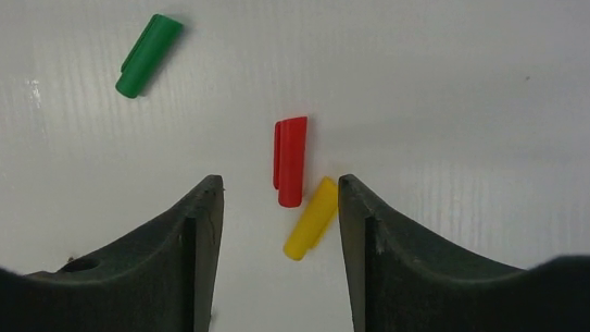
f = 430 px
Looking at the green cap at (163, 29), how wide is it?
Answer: Approx. 1.3 cm.
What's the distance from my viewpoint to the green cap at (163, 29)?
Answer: Approx. 18.5 cm.
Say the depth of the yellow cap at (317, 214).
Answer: Approx. 19.4 cm.
